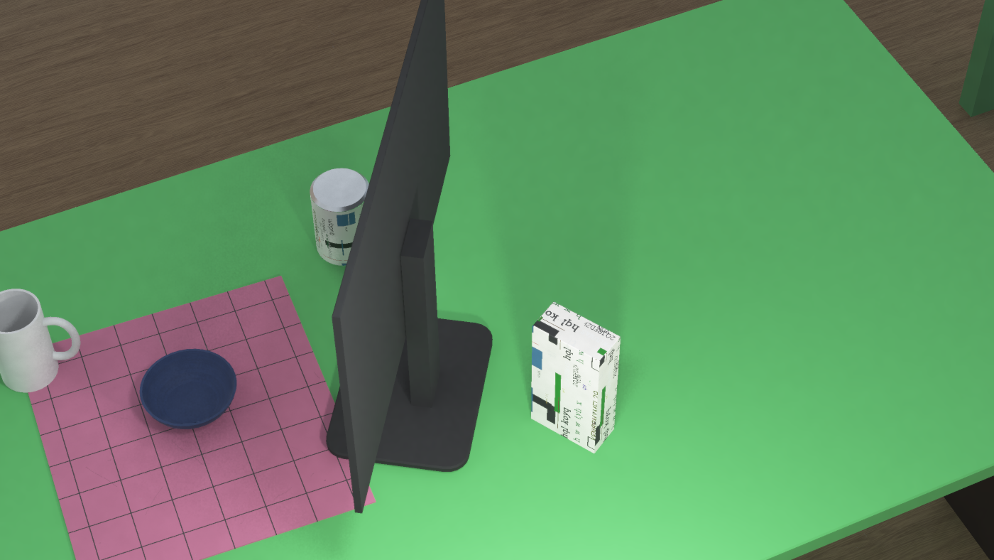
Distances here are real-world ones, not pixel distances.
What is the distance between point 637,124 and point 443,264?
1.176 ft

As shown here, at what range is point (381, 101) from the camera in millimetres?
3781

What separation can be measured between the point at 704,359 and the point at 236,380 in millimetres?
566

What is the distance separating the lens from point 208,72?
3.839 meters

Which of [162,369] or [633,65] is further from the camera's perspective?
[633,65]

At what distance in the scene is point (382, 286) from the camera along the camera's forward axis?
191.0 cm

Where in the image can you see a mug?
[29, 342]

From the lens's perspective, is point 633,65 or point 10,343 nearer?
point 10,343

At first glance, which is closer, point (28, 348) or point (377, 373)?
point (377, 373)

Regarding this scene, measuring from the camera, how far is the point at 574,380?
2.089 metres

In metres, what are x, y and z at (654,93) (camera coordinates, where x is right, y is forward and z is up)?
(0.217, 2.556, 0.257)

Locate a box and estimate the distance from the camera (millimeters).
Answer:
(574, 377), 2083 millimeters

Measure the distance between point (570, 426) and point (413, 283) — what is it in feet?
0.904

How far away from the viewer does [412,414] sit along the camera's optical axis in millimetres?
2190

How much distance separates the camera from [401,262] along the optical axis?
2002 mm

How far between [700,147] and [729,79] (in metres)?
0.140

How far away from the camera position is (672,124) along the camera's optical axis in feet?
8.257

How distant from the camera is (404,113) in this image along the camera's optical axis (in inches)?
75.55

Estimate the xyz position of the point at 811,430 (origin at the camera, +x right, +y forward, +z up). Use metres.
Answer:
(0.372, 2.187, -0.177)
